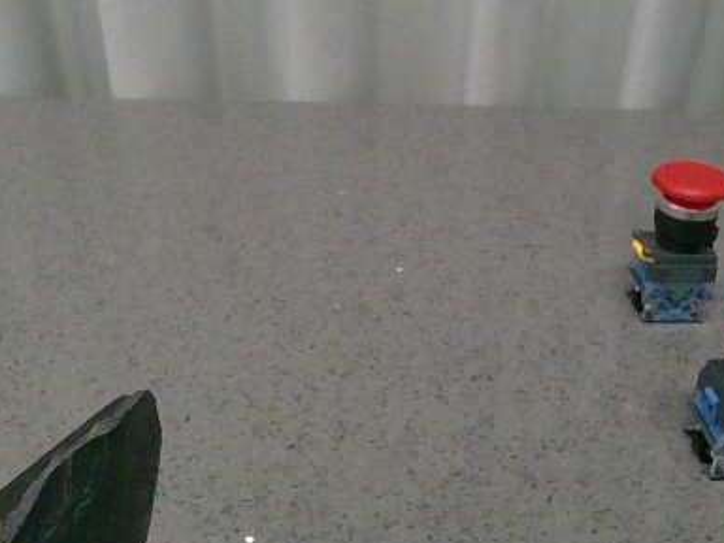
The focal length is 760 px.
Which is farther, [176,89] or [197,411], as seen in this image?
[176,89]

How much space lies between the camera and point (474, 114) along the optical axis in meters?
0.665

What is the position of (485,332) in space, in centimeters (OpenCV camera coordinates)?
(6.2, 3.0, 37.7)

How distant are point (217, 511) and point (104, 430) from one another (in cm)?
20.9

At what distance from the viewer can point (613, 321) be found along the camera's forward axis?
1.259 feet

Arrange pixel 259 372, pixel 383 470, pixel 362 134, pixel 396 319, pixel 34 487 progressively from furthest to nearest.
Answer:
pixel 362 134, pixel 396 319, pixel 259 372, pixel 383 470, pixel 34 487

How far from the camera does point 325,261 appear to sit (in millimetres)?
440

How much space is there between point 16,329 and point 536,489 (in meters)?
0.265

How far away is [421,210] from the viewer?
1.625 ft

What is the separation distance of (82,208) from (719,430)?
403mm

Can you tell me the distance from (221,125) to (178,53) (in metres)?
0.099

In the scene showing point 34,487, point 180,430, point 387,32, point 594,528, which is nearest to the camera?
point 34,487

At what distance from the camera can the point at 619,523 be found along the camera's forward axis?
0.274 m

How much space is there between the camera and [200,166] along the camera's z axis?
56.2 centimetres

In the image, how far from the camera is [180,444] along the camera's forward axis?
0.312m

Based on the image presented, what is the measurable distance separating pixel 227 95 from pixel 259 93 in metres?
0.033

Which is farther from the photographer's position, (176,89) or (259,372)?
(176,89)

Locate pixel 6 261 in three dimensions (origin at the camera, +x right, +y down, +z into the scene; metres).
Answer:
(-0.207, -0.006, 0.445)

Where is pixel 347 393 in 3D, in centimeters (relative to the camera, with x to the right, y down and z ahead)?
(-0.6, 5.4, 33.9)

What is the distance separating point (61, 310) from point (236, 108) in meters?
0.332

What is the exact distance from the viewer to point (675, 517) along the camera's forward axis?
275 millimetres

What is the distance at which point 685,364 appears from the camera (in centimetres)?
35.3

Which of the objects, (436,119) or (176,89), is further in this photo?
(176,89)
